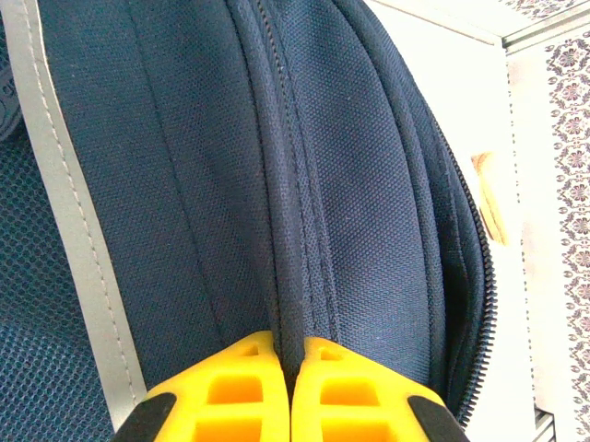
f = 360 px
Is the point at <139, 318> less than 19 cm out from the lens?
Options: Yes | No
Yes
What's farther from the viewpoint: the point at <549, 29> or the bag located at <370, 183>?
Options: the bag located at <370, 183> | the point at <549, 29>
the point at <549, 29>
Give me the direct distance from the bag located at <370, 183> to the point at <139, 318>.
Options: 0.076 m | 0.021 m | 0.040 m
0.076 m
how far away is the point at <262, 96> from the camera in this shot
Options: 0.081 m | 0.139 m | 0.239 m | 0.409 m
0.081 m
